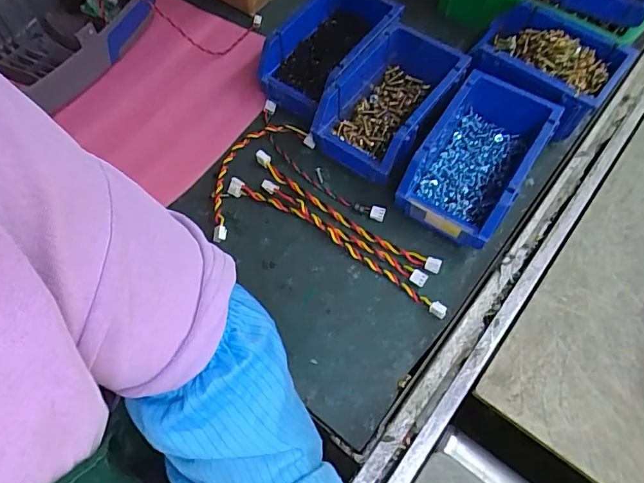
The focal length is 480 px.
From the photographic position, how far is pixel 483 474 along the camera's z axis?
428 millimetres

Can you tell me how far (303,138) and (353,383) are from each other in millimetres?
284

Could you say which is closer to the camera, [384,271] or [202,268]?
[202,268]

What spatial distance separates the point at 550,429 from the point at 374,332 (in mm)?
179

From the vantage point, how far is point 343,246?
1.642ft

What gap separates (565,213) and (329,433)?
1.172 ft

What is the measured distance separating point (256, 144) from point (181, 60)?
0.145 m

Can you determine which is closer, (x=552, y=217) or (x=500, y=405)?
(x=500, y=405)

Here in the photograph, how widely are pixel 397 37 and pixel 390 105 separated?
0.254ft

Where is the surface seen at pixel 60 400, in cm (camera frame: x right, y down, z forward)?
(-9.9, 6.0, 18.0)

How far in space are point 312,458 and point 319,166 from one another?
327 millimetres

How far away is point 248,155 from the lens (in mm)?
549

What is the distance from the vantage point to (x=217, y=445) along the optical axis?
0.268 meters

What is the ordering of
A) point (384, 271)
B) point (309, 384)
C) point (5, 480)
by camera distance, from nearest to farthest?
1. point (5, 480)
2. point (309, 384)
3. point (384, 271)

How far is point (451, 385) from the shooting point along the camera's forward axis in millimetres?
457

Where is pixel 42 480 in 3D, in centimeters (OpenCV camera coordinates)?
(-10.5, 9.0, 17.9)

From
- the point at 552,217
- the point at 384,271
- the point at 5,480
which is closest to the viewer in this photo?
the point at 5,480

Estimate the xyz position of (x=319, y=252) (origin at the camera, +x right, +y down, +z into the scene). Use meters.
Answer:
(-0.003, 0.011, 0.498)

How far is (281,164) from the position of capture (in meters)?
0.546

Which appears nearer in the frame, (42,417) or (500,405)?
(42,417)

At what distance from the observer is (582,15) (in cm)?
55.2

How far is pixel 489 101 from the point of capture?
51.9 cm

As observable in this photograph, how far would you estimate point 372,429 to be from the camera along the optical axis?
0.417m
